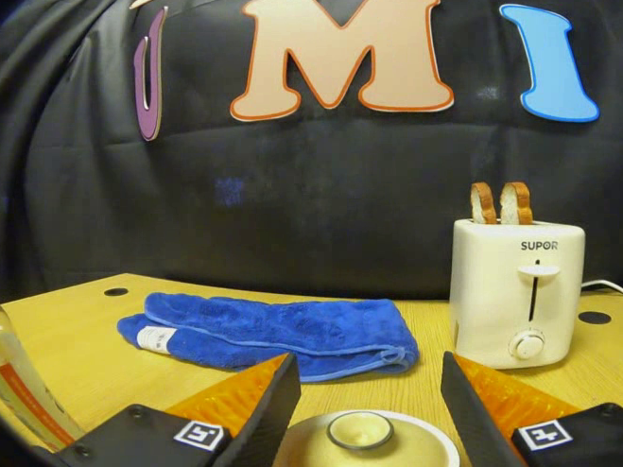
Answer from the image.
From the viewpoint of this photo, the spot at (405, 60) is 40 cm away.
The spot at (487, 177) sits 40 cm from the camera.
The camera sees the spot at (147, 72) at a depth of 51 cm.
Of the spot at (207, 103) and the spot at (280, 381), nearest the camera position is the spot at (280, 381).
